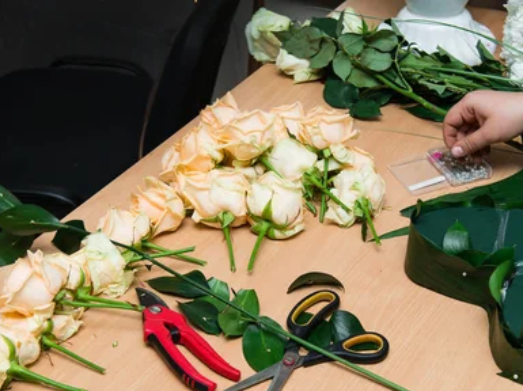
Tell me the distance from the camera to the scissors at <310, 357>. In metres, please. Just the number.

1.21

